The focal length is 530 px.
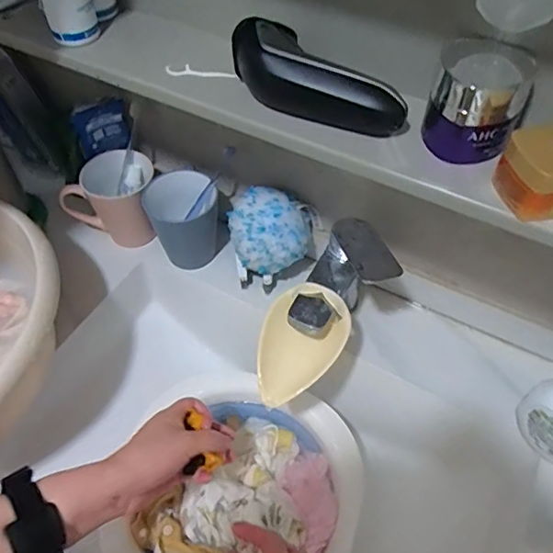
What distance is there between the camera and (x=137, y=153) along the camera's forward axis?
0.702 meters

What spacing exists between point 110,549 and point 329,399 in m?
0.301

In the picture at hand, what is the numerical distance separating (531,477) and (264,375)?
0.299 meters

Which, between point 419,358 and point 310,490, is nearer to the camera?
point 310,490

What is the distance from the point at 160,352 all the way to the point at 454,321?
16.23 inches

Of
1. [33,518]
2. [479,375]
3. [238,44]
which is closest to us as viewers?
[33,518]

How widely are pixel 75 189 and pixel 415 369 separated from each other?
48.6 cm

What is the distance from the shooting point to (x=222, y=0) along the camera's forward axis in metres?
0.556

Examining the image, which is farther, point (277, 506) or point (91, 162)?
point (91, 162)

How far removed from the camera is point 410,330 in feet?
2.170

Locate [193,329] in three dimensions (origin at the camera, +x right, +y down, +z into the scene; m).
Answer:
(-0.121, 0.077, 0.769)

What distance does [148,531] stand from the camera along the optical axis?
21.78 inches

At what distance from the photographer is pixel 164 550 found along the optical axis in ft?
1.751

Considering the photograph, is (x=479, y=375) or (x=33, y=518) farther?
(x=479, y=375)

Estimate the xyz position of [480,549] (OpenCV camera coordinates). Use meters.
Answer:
(0.208, 0.278, 0.536)

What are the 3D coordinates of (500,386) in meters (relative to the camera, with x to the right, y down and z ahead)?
(0.263, 0.129, 0.619)

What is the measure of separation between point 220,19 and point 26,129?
0.393 m

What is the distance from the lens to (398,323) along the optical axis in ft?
2.179

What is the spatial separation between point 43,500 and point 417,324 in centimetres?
45.4

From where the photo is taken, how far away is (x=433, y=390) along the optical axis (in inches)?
25.34

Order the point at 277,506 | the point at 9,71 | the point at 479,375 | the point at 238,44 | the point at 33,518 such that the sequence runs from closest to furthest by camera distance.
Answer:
the point at 33,518 → the point at 238,44 → the point at 277,506 → the point at 479,375 → the point at 9,71

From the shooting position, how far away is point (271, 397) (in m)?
0.511

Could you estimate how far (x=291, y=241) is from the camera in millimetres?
619
